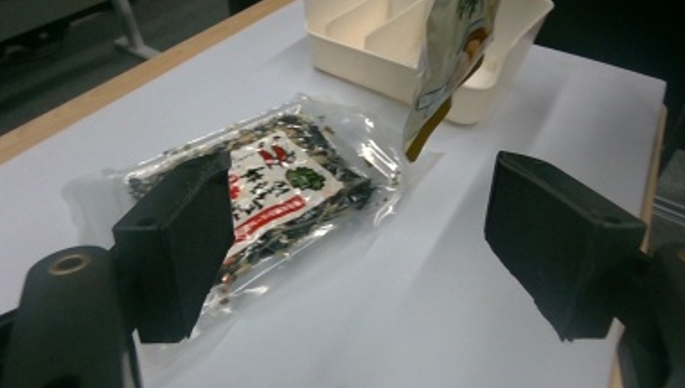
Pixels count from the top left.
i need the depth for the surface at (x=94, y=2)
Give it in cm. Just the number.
158.1
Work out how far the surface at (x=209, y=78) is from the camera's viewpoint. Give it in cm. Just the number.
45.6
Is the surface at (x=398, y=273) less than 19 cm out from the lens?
No
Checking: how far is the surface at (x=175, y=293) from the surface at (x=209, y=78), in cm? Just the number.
43.0
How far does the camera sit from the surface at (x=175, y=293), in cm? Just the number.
7.5
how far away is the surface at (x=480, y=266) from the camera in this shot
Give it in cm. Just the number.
29.5
